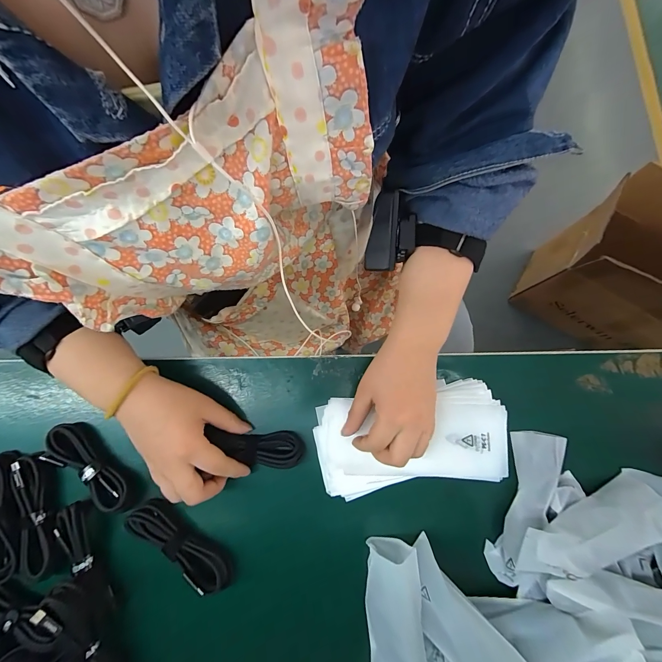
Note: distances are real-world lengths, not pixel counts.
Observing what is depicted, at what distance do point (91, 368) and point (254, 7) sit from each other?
282mm

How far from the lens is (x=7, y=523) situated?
29.4cm

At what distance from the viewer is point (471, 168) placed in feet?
0.752

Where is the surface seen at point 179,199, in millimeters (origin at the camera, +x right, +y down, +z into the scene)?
(-89, -78, 179)

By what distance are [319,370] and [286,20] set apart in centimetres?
27.0

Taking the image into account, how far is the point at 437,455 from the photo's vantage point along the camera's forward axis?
1.022 feet

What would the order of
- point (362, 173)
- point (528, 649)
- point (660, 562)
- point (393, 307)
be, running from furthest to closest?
1. point (393, 307)
2. point (660, 562)
3. point (528, 649)
4. point (362, 173)

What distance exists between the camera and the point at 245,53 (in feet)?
0.445

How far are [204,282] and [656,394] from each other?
464mm

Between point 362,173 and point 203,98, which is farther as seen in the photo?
point 362,173

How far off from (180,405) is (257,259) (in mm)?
162

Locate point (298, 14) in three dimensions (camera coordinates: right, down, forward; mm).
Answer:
(-14, -137, 131)

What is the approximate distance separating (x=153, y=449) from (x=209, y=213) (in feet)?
0.690

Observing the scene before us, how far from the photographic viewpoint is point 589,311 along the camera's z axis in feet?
2.982

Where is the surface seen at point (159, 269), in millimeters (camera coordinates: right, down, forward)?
(-121, -43, 216)

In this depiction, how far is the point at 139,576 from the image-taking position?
12.25 inches

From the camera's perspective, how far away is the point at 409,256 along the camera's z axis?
27.8 cm

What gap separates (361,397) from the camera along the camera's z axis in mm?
296

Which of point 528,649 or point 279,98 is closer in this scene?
point 279,98

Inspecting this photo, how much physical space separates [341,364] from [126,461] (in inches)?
9.92

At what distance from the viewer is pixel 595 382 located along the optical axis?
1.071 feet

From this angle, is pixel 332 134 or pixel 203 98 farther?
pixel 332 134

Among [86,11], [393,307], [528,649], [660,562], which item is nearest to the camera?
[86,11]
